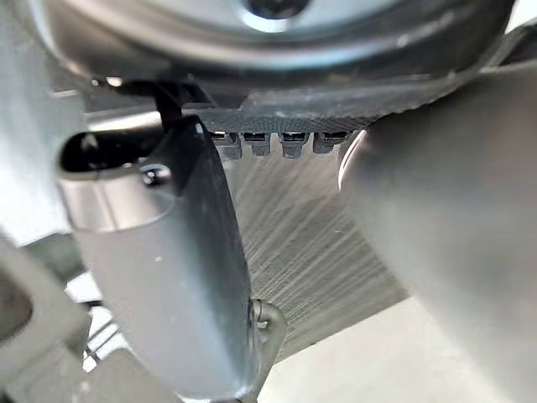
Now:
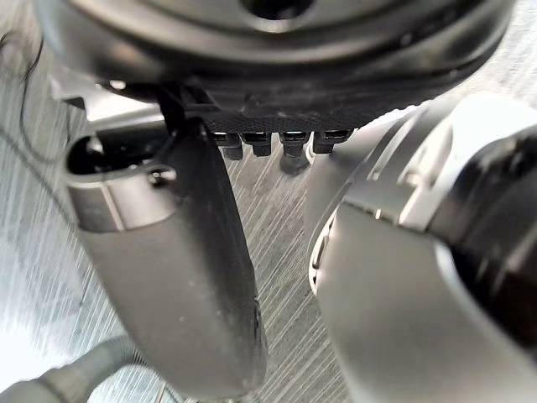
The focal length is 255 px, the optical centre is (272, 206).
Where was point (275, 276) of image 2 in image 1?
[276, 202]
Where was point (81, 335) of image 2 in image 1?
hidden
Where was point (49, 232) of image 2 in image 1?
hidden
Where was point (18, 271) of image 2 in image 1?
hidden
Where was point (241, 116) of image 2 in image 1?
on the gripper
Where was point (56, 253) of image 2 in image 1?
hidden
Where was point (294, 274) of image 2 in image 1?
[293, 203]
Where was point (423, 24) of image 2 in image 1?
on the gripper
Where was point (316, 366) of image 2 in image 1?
[304, 280]
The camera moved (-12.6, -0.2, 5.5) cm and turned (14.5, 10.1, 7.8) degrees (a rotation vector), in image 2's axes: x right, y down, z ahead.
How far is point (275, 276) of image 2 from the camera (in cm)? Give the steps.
Match in image 1: (276, 202)
Lens distortion: small
Corrected for the turn = (276, 202) rotated by (-14.5, -10.1, -7.8) degrees = (234, 271)
Disparity in x = 234 − 275 = -41 px
Pixels from centre = 234 − 272 = -38 px
Depth = (focal length × move right − pixels from centre × move ahead) ÷ disparity = (255 × (-12.6) − (-38) × 5.5) ÷ (-41) = (-3213 − (-209)) ÷ (-41) = -3004 ÷ (-41) = 73.3 cm
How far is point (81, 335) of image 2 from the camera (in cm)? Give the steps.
Match in image 1: hidden, so can't triangulate
Depth ≈ 96.4 cm
